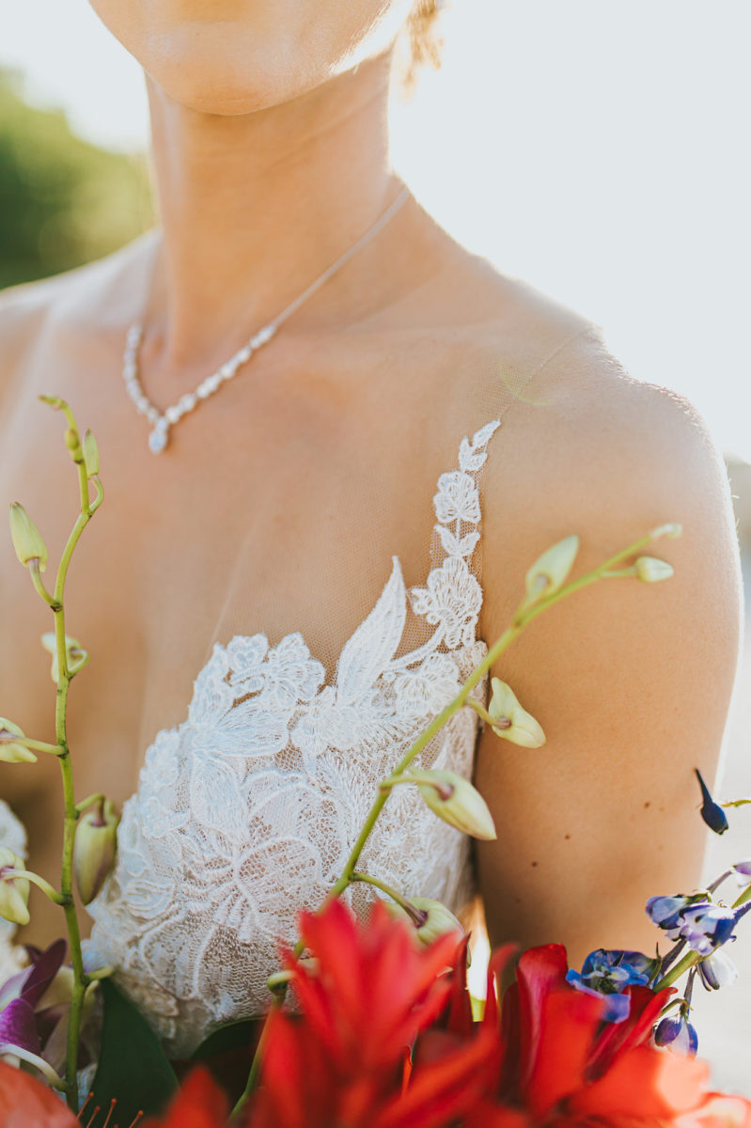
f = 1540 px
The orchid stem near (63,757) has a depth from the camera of five hundred forty millimetres.
